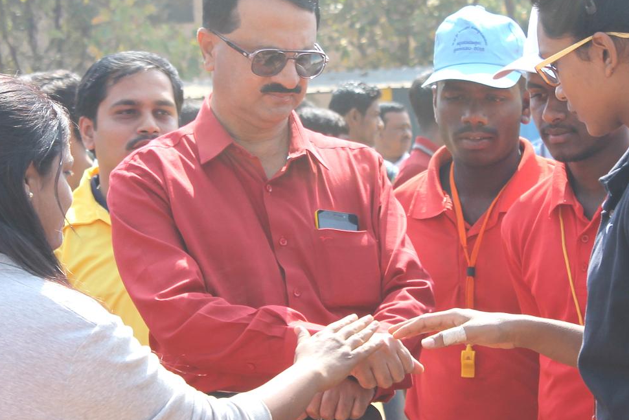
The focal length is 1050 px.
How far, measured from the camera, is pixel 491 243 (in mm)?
3485

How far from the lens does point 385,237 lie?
310 centimetres

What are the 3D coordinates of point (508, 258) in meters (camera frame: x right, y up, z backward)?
(0.61, -0.15, -3.26)

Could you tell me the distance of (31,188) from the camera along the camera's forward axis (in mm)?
2152

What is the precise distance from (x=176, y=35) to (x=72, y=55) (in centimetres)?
158

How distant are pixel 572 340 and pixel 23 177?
1421 millimetres

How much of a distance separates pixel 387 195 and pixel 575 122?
1.97 feet

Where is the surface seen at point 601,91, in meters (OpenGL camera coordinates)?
(0.60, 0.25, -2.21)

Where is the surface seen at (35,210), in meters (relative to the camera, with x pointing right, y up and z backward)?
(-0.57, 0.00, -2.15)

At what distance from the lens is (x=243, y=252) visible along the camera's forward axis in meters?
2.96

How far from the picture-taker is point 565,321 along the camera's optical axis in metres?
3.02

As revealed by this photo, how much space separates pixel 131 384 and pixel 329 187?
1.28m

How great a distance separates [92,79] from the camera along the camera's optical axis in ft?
14.6

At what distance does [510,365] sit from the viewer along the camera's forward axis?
3306 millimetres

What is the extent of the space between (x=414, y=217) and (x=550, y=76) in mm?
1384

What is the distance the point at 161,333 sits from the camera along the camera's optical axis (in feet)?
9.15

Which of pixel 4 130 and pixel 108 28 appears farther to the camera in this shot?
pixel 108 28

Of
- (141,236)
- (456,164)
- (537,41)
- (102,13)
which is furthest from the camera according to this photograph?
(102,13)

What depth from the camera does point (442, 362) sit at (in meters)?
3.41

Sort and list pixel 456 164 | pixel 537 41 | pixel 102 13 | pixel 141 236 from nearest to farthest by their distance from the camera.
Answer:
pixel 537 41 < pixel 141 236 < pixel 456 164 < pixel 102 13

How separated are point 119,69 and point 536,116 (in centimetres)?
183

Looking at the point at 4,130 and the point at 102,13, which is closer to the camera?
the point at 4,130
